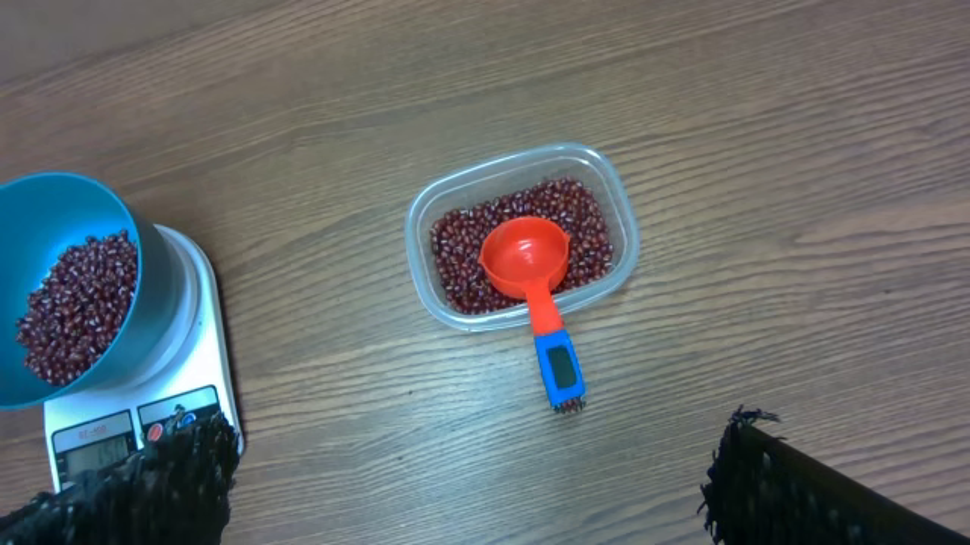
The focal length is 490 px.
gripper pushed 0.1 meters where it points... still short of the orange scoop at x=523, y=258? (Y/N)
Y
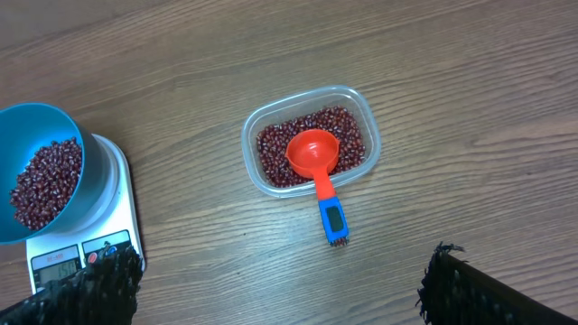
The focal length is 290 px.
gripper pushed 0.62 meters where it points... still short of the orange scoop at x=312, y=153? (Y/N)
N
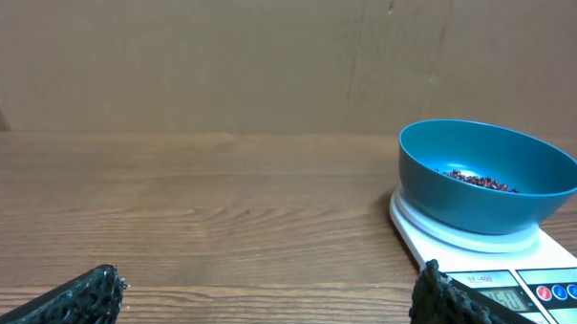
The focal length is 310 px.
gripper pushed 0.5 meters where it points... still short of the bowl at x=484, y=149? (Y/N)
N
